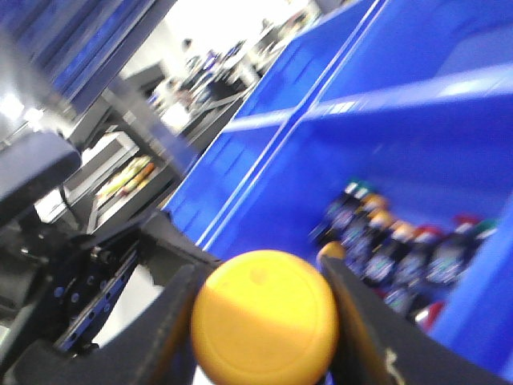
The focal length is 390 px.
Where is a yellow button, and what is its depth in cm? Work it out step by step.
Location: (264, 325)
Endpoints: (192, 317), (337, 317)
Span in the image = 337 - 192 = 145 px
Physical span ≈ 3.4 cm
Distance from the camera = focal length × physical span / span in the image = 390 × 3.4 / 145 = 9.1 cm
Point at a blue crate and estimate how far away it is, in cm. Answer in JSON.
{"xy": [414, 40], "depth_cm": 70.0}
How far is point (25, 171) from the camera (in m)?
0.21
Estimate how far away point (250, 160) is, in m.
1.09
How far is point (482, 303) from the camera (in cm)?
23.3
